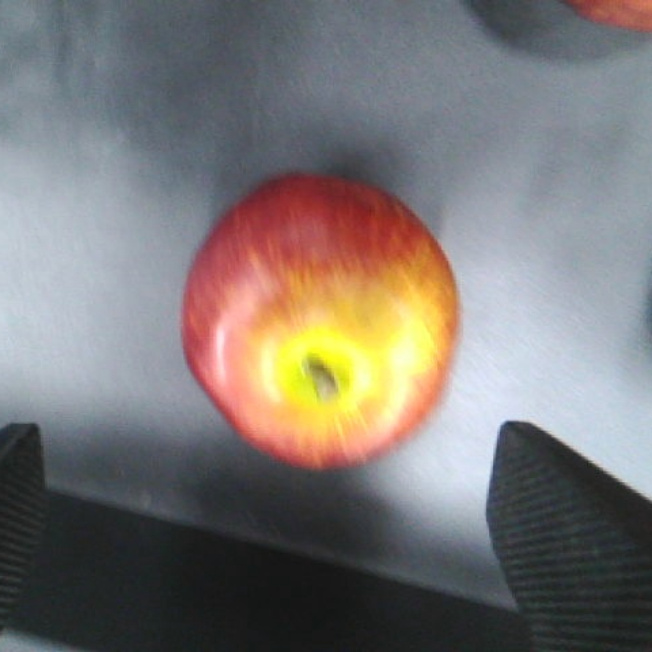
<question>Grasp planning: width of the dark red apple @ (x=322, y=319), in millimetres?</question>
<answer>approximately 64 millimetres</answer>
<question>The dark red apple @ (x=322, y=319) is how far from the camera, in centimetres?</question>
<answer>approximately 14.6 centimetres</answer>
